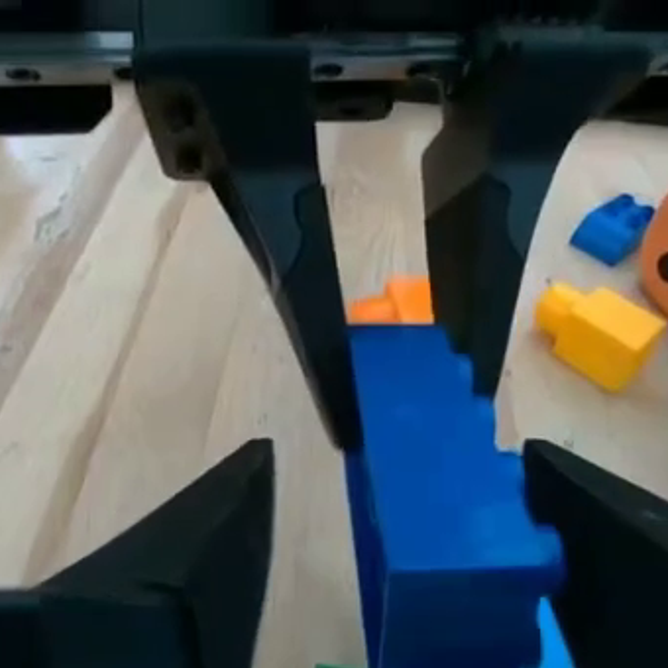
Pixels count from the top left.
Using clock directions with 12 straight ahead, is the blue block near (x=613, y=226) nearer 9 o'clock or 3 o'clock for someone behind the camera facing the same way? 3 o'clock
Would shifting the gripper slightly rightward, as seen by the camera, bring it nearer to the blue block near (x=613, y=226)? yes
